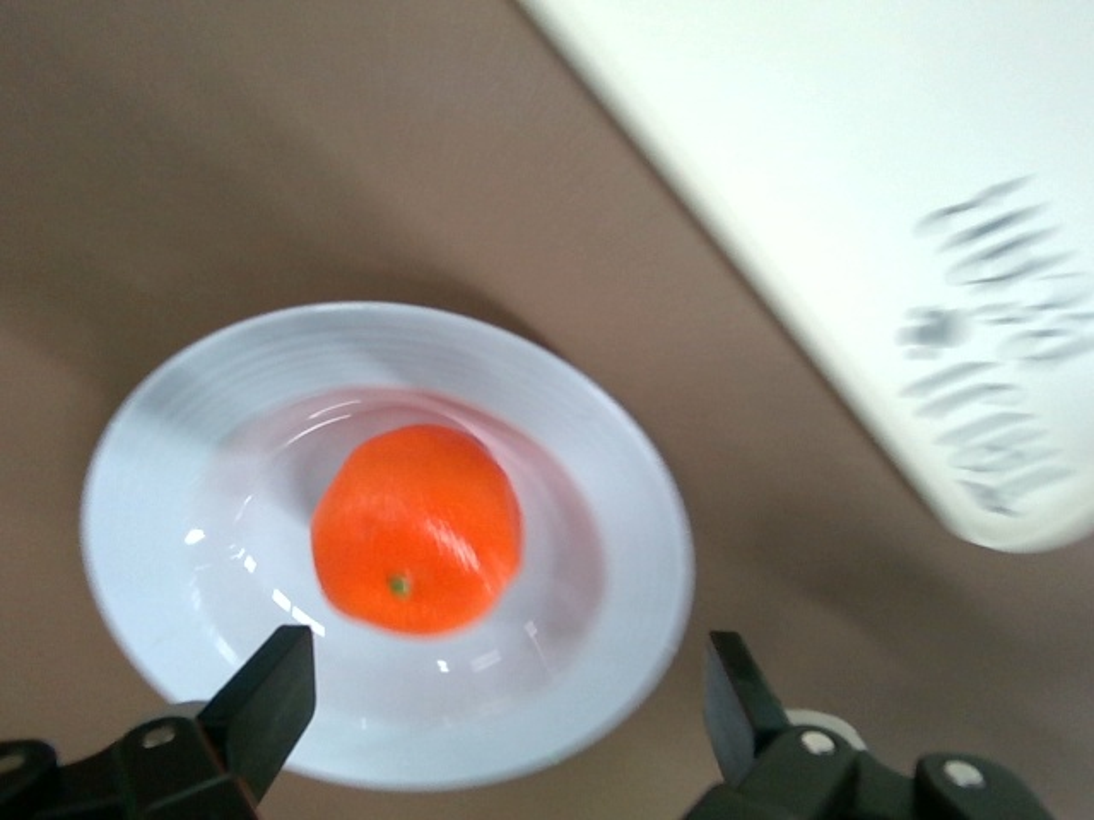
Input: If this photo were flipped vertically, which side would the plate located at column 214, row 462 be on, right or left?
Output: left
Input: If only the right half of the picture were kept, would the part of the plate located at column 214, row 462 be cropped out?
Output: yes
